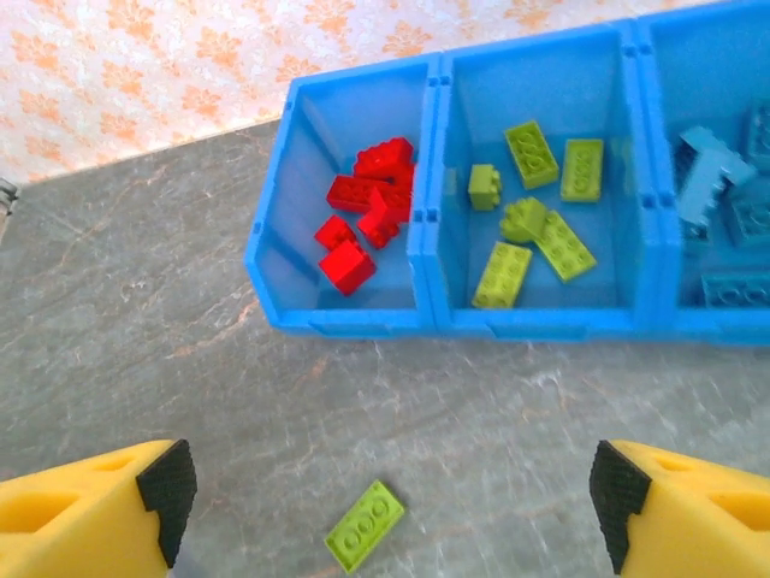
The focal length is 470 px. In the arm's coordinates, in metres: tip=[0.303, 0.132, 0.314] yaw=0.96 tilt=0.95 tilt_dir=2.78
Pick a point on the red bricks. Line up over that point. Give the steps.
Red bricks: pixel (367, 210)
Where the gripper would land: (520, 499)
Offset right in the picture ~ -0.119 m
Offset up in the picture ~ 0.271 m
Picture right, in the arm's axes = (cos(yaw), sin(yaw)) = (cos(0.96), sin(0.96)) = (0.574, 0.819)
Picture up, in the arm's axes = (-sin(yaw), cos(yaw)) = (-0.819, 0.574)
Move = offset right * picture right + offset up * picture up = -0.119 * (0.574, 0.819) + 0.271 * (-0.819, 0.574) = (-0.290, 0.058) m
Target = tip + move = (0.303, 0.132) + (-0.290, 0.058) = (0.013, 0.190) m
Length of the move = sqrt((-0.290)**2 + 0.058**2) = 0.296 m
Lined up before the move (within 0.02 m)? 0.296 >= 0.02, so no
